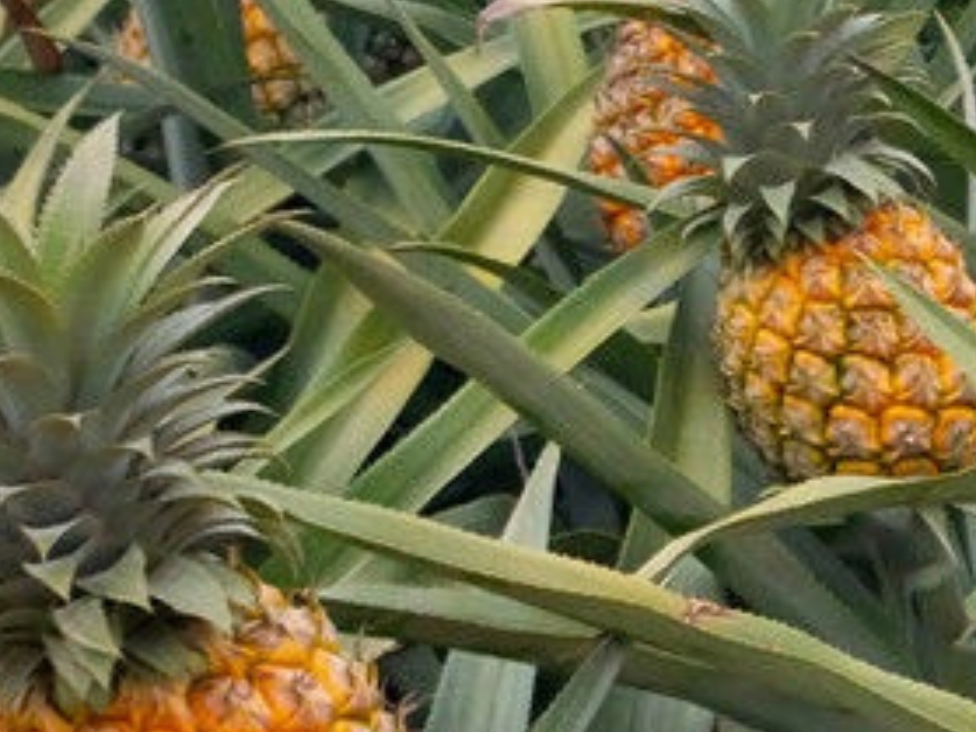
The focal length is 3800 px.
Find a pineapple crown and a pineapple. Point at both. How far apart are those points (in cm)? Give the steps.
Pineapple crown: at (54, 418), depth ≈ 99.7 cm
Pineapple: at (117, 600), depth ≈ 100.6 cm
Gap in the image plane ≈ 5.0 cm
Depth gap = 100.6 − 99.7 = 0.9 cm
Total distance = √(gap in the image plane² + depth gap²) = √(5.0² + 0.9²) = 5.1 cm
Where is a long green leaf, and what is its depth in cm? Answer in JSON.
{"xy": [890, 712], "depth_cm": 105.6}
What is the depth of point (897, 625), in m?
1.336
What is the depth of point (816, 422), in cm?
126.7
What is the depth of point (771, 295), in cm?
126.2
